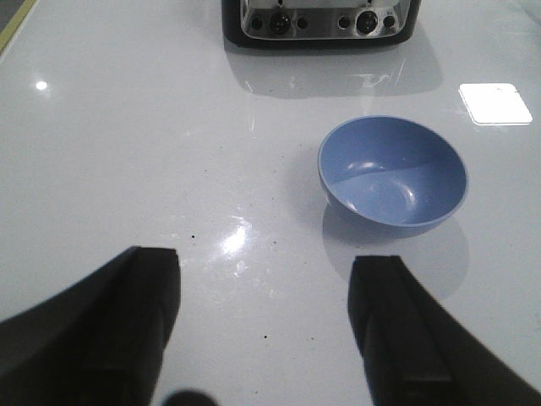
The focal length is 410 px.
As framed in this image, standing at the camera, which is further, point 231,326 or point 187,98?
point 187,98

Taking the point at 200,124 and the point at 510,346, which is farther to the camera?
the point at 200,124

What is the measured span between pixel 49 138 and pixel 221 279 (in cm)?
27.3

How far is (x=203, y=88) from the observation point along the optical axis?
1.755ft

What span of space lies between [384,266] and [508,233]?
14.01 inches

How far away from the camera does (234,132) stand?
0.484 meters

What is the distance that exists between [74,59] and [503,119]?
0.559 m

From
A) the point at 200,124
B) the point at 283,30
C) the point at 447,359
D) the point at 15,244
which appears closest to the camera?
the point at 447,359

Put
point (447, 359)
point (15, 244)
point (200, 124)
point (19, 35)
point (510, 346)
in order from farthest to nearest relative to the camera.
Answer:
1. point (19, 35)
2. point (200, 124)
3. point (15, 244)
4. point (510, 346)
5. point (447, 359)

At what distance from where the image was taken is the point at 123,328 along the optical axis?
0.083 m

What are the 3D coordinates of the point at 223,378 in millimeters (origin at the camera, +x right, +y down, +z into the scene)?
(-36, 147, 316)

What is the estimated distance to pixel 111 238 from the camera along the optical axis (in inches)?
15.48

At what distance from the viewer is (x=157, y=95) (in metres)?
0.526

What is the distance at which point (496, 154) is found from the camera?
0.464m

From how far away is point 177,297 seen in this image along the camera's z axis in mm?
113

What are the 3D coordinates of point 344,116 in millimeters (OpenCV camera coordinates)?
(89, -82, 503)

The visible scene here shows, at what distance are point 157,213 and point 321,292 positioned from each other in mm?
176

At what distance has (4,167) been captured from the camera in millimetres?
448

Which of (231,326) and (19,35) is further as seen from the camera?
(19,35)

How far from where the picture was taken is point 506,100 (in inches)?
20.52

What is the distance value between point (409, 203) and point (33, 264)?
1.176 feet

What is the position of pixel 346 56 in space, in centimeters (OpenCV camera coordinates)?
(10.4, -17.8, 58.0)

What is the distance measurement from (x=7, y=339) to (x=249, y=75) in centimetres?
51.1
